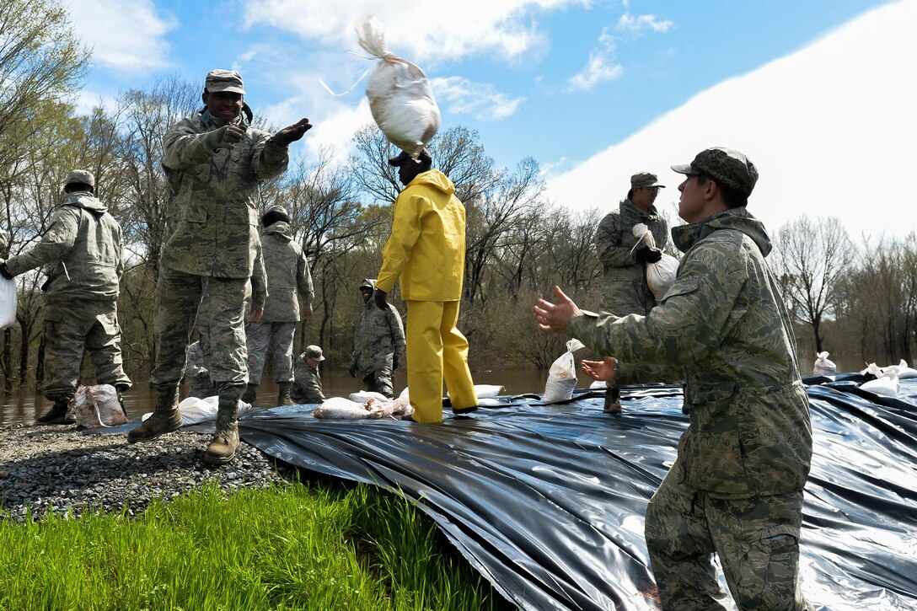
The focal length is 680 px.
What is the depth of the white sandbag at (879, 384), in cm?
652.7
